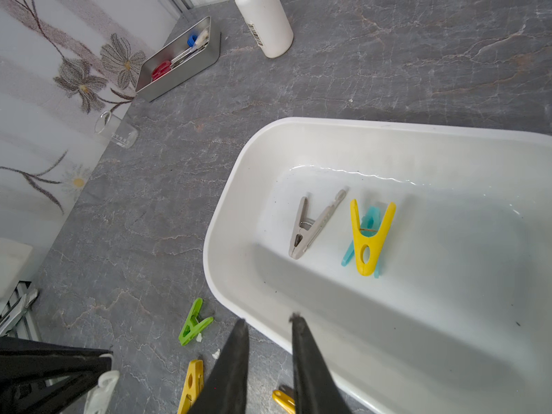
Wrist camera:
How far does the white clothespin located at (105,387) lie from the point of view of this shot? (Unit: mm) Answer: 190
I want to know how far the surface at (74,342) is from the white clothespin located at (105,387). (Unit: mm) Answer: 253
Compute the norm of the vector from the surface at (249,168) to the surface at (349,298). (Unit: mm) Answer: 144
Using depth, how far is the surface at (296,34) from the surface at (212,162)? (Unit: mm) Answer: 216
